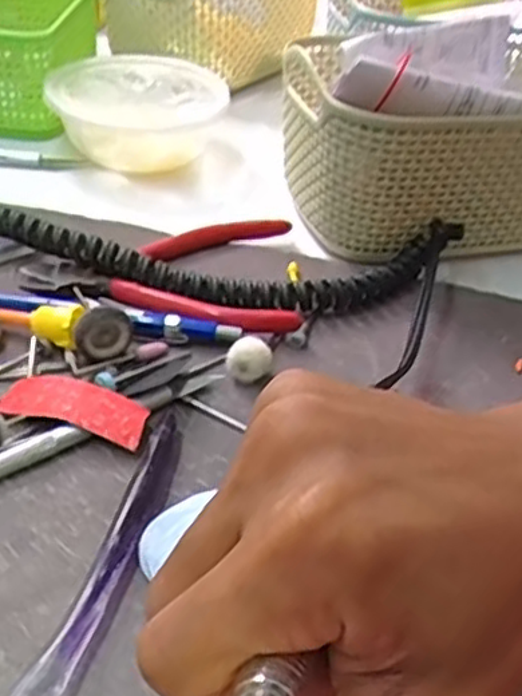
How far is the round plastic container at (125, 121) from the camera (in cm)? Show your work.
Endpoints: (44, 99), (229, 99)
Actual size ≈ 11.3 cm
Size in pixels = 229 − 44 = 185 px
Focal length ≈ 820 px
Depth = focal length × actual size ÷ size in pixels = 820 × 11.3 ÷ 185 = 50.1 cm
